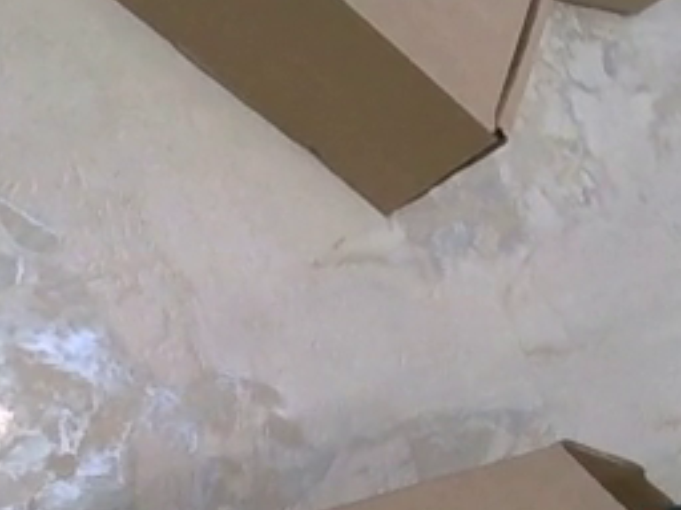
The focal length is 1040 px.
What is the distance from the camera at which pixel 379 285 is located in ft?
1.15

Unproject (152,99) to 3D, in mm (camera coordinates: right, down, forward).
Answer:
(-58, -47, 321)

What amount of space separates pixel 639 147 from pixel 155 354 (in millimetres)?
293

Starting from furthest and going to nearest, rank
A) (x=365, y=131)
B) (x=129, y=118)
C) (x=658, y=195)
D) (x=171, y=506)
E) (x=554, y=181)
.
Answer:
(x=658, y=195), (x=554, y=181), (x=365, y=131), (x=129, y=118), (x=171, y=506)

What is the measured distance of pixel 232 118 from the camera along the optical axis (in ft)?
1.11

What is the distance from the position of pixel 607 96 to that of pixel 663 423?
0.507 ft

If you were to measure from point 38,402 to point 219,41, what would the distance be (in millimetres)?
135

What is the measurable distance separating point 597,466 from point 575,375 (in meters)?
0.16

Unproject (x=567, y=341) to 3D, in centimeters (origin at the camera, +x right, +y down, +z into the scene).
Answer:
(8.4, 3.4, 40.6)

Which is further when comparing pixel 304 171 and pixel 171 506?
pixel 304 171

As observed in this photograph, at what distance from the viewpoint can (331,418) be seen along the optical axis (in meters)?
0.31

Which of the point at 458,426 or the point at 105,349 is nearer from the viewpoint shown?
the point at 105,349

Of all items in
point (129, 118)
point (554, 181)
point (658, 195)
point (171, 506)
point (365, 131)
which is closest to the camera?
point (171, 506)

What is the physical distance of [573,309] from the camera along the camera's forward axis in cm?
41.7

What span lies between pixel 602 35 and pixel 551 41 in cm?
4.2

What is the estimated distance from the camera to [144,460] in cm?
26.5

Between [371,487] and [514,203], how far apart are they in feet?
0.49

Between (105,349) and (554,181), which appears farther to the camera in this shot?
(554,181)

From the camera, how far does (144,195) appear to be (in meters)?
0.30

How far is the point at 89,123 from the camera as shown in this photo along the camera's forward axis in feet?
0.98

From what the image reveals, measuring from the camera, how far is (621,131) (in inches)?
19.45

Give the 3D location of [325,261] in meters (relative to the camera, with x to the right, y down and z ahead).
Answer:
(-0.005, 0.003, 0.340)

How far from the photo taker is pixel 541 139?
0.45 meters
